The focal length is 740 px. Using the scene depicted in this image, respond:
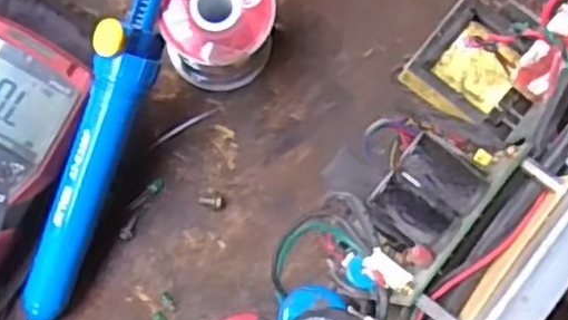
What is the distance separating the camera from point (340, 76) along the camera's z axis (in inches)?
18.19

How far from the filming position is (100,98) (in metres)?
0.394

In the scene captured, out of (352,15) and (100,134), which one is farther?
(352,15)

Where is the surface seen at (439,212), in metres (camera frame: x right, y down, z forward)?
(0.055, 0.018, 0.264)

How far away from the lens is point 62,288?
1.348 feet

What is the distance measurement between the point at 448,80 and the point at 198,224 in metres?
0.193

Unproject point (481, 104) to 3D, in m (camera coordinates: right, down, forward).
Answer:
(0.081, -0.023, 0.311)

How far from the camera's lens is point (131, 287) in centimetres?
43.9

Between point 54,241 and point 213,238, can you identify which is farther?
point 213,238

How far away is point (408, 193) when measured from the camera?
0.264 m

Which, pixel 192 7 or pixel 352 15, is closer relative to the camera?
pixel 192 7

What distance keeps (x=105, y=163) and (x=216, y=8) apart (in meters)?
0.103

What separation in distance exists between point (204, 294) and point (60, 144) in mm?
122

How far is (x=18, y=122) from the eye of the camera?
403mm

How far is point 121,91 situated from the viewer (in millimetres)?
390

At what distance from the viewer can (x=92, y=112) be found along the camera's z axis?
39.5 cm

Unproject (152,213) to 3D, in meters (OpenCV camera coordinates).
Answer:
(-0.080, 0.032, 0.444)

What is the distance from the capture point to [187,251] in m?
0.442

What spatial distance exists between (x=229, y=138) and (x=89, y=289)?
0.123 meters

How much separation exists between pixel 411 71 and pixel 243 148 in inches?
6.34

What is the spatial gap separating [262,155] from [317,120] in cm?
4.0
